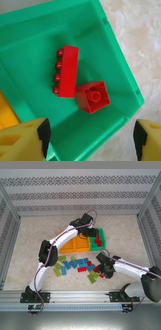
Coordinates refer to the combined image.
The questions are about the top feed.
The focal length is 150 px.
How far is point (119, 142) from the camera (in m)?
0.255
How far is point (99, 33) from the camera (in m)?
0.166
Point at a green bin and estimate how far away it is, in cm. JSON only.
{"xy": [29, 51], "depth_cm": 19.2}
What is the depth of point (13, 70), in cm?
18.2
